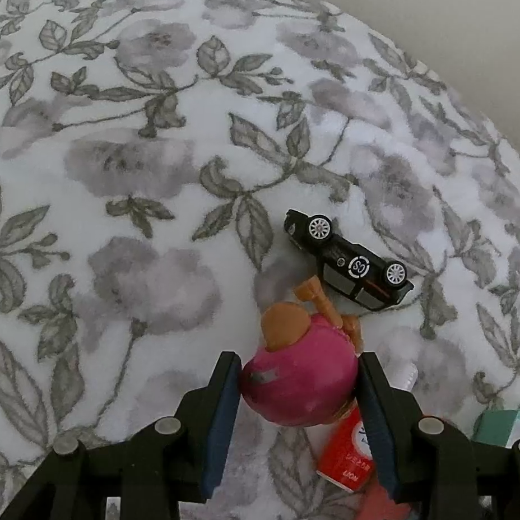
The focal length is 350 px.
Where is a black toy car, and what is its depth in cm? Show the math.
Position in the image: (375, 282)
Endpoints: (329, 284), (354, 243)
Span in pixels = sqrt((354 - 329)^2 + (284 - 243)^2) = 48 px
Actual span: about 2.3 cm
Distance from the camera = focal length * actual span / span in pixels = 350 * 2.3 / 48 = 16.8 cm
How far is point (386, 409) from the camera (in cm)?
8.3
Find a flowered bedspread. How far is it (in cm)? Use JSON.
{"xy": [86, 140], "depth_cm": 16.4}
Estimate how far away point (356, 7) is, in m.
0.296
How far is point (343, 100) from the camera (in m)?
0.236
